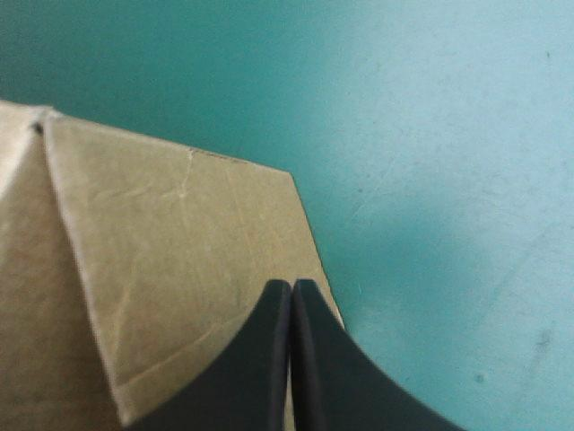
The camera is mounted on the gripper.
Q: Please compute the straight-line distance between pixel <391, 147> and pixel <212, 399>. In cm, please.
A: Roughly 20.2 cm.
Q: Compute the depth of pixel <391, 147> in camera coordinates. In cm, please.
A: Pixel <391, 147> sits about 24.7 cm away.
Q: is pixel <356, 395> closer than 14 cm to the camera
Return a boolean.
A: True
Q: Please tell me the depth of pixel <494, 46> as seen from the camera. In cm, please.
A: Looks like 23.3 cm.
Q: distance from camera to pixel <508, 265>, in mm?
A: Close to 231 mm.
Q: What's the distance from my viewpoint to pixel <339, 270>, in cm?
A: Estimated at 25.5 cm.
